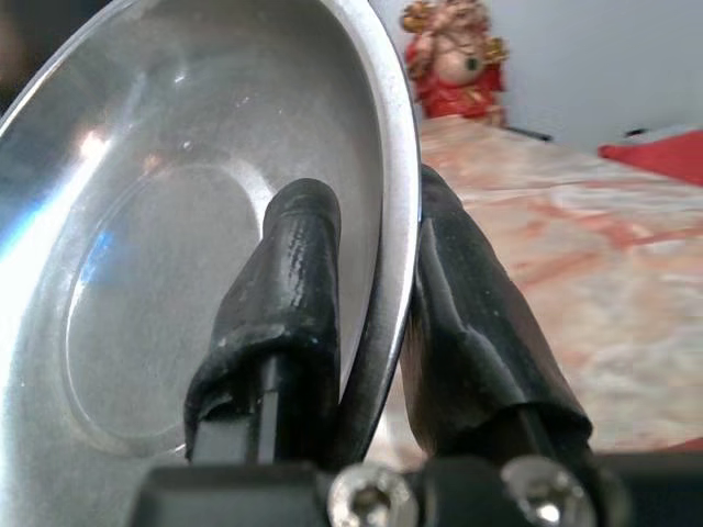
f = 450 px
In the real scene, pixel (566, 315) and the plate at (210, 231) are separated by 25 cm, point to point.
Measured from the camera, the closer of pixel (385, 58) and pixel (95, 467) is pixel (385, 58).
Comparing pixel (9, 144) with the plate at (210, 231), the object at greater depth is pixel (9, 144).
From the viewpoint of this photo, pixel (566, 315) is 29 cm away.
